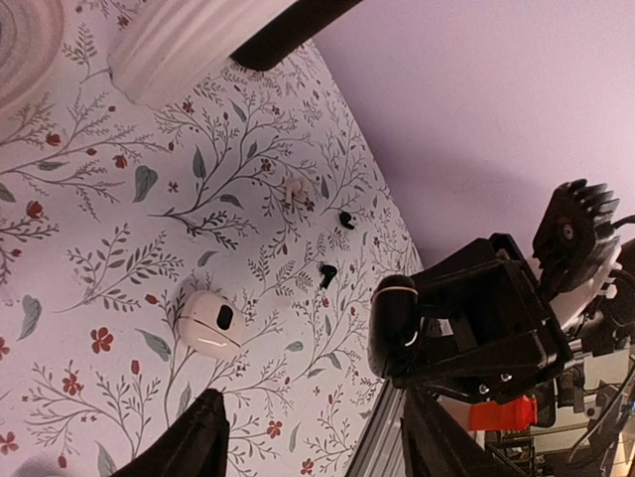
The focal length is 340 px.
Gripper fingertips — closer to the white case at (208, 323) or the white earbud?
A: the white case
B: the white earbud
A: the white case
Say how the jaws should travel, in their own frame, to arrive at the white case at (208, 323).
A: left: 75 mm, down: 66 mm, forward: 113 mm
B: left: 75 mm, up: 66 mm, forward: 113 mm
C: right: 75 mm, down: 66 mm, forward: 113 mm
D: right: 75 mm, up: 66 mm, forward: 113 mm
A: left: 75 mm, down: 66 mm, forward: 113 mm
